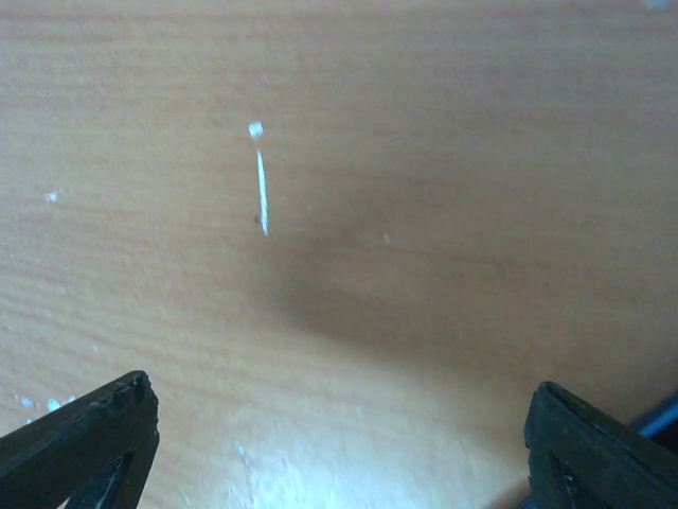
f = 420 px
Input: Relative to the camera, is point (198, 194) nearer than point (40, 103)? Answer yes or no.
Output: Yes
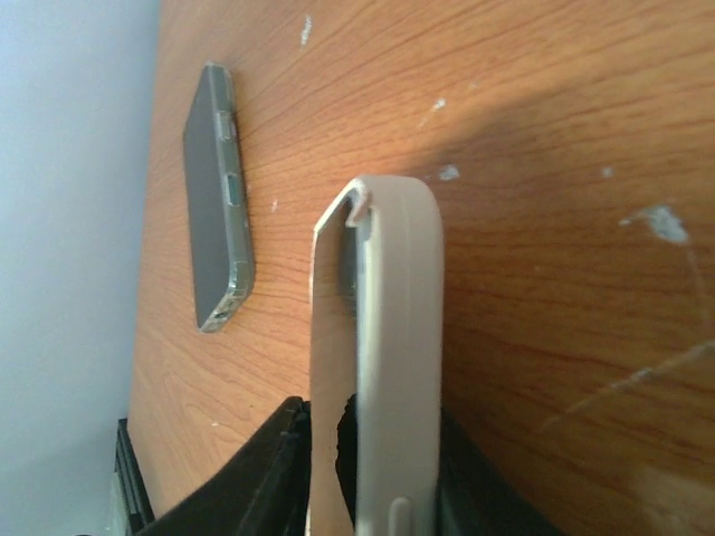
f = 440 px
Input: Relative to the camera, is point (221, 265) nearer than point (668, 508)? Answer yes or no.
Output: No
